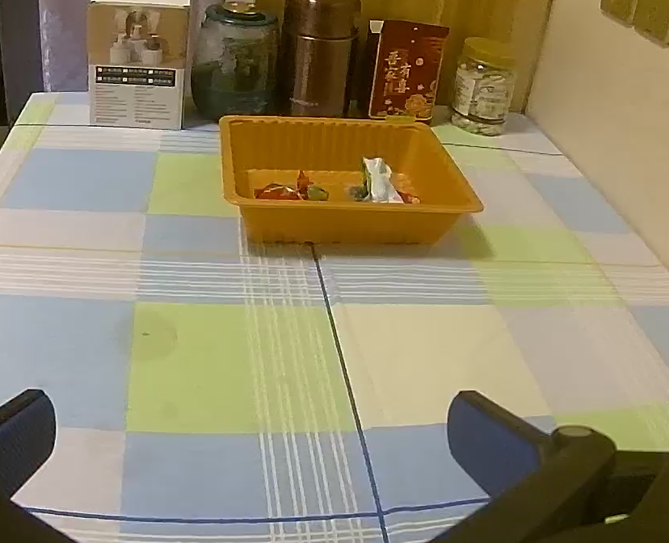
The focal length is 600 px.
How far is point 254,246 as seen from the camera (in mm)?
616

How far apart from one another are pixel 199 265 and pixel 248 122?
0.745 ft

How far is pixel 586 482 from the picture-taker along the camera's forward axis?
0.268ft

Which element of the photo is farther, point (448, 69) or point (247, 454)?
point (448, 69)

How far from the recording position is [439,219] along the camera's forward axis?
625mm

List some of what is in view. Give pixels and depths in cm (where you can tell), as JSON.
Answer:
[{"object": "red packet", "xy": [408, 70], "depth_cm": 85.0}, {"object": "glass jar", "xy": [234, 62]}, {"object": "white box", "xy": [140, 56], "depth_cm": 72.1}, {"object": "orange tray", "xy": [350, 225], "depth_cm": 61.8}, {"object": "checked tablecloth", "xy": [188, 352], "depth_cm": 48.2}, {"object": "small jar", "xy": [485, 86], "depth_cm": 88.5}]

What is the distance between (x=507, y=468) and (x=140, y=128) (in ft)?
2.538

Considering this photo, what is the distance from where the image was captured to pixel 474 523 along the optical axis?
72mm

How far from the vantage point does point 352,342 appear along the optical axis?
526 mm

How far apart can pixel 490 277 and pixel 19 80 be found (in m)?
0.866

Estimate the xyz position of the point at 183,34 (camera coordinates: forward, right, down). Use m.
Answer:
(0.714, -0.188, -0.305)

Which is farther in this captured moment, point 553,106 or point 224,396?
point 553,106

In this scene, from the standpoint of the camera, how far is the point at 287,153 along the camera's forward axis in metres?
0.742

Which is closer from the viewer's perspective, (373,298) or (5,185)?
(373,298)

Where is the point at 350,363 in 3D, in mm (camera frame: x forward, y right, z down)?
(506, 14, 77)

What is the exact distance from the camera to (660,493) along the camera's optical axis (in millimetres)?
73

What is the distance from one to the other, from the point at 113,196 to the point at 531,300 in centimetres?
47.1

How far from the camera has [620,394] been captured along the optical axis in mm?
514
